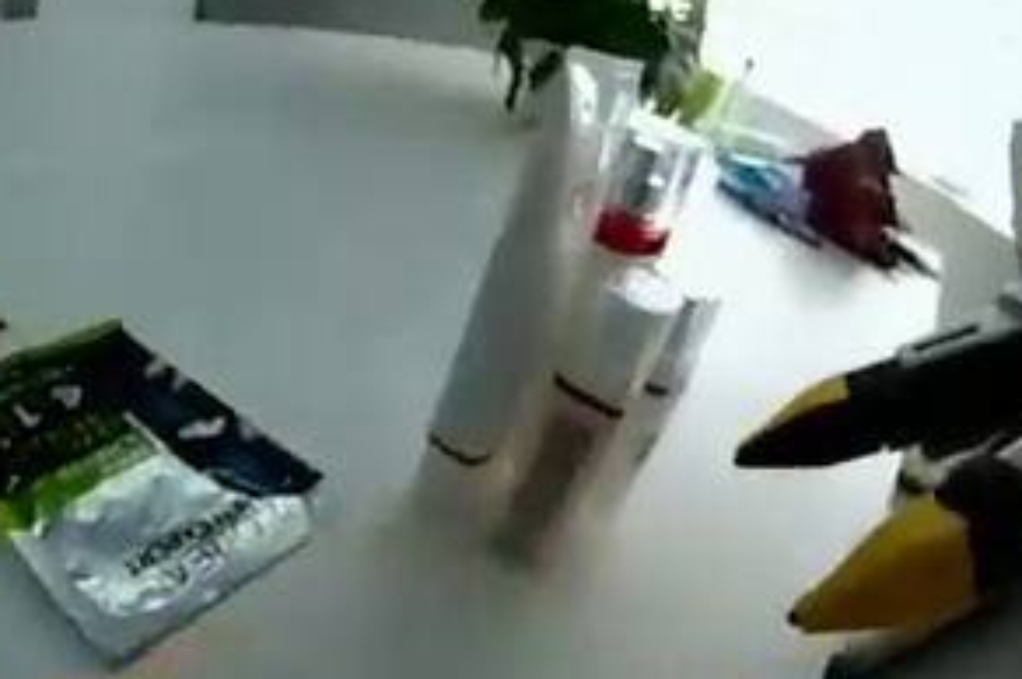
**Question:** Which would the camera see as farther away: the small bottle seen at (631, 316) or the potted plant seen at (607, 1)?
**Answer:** It's the potted plant.

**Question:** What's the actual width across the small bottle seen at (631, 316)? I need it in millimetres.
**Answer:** Close to 30 mm.

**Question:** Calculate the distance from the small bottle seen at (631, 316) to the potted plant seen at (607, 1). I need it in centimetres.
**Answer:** 84.5 cm or so.

